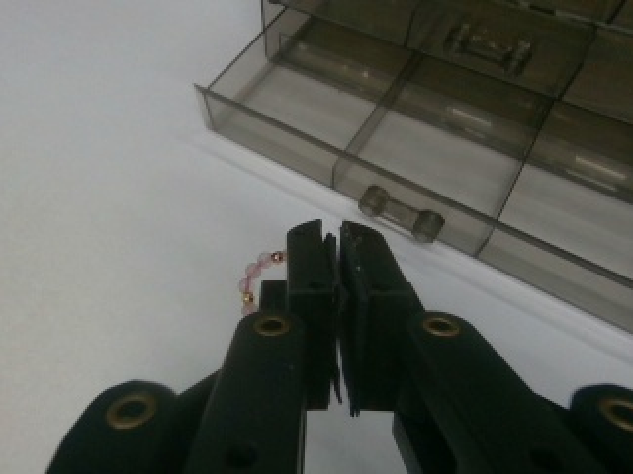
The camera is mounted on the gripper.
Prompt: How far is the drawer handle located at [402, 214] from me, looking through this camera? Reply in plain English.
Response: The z-distance from the camera to the drawer handle located at [402, 214] is 0.187 metres.

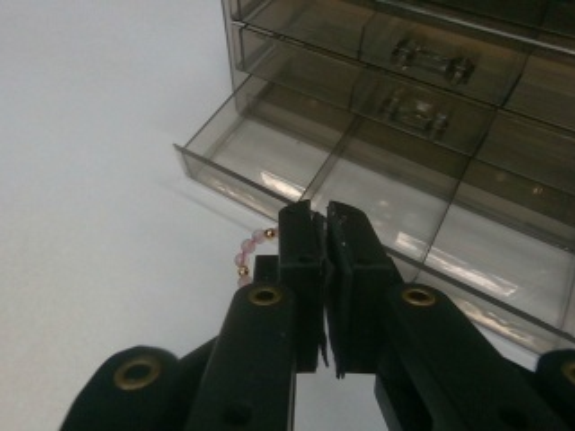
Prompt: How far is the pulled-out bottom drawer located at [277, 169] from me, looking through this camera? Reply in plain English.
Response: The z-distance from the camera to the pulled-out bottom drawer located at [277, 169] is 0.252 metres.

